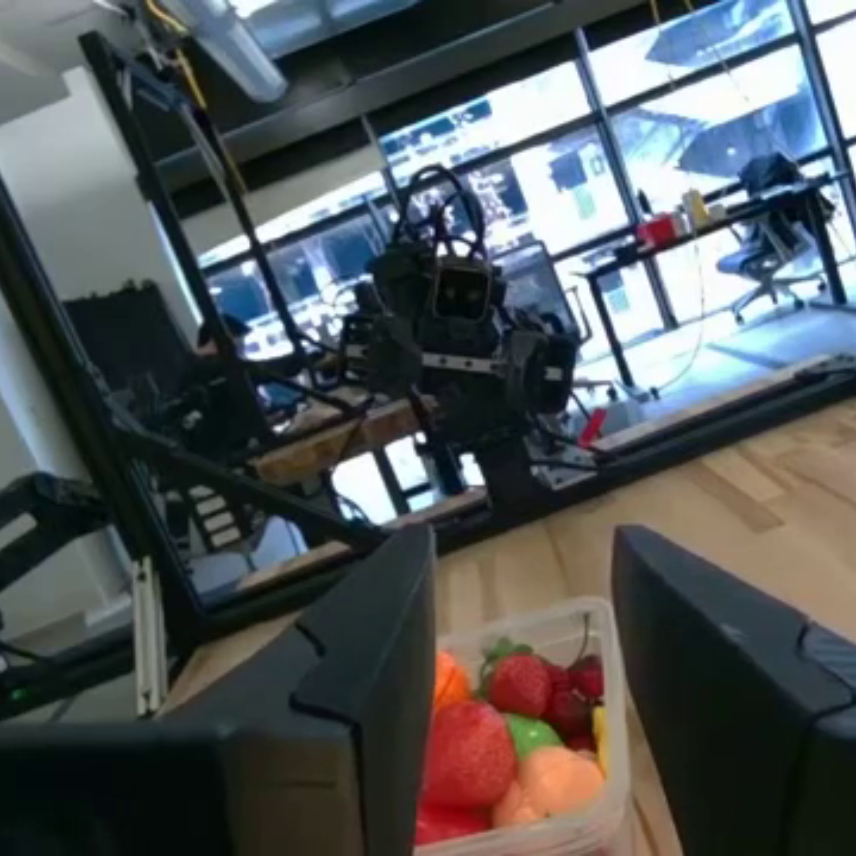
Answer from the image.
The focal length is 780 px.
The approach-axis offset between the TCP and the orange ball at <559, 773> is 15.4 cm.
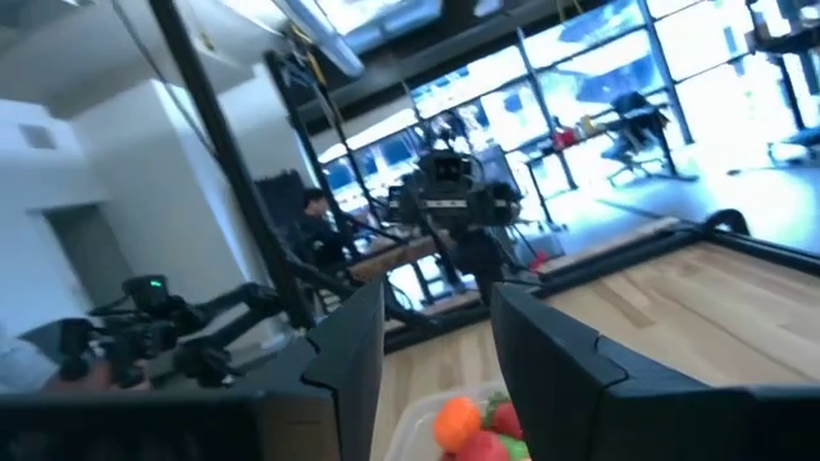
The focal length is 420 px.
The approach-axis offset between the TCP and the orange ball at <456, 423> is 20.8 cm.
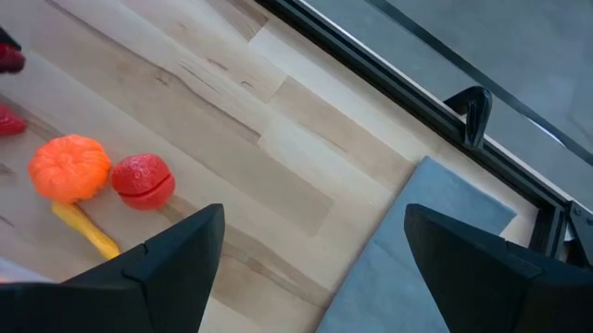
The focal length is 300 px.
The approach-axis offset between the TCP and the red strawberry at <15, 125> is 14.1 cm.
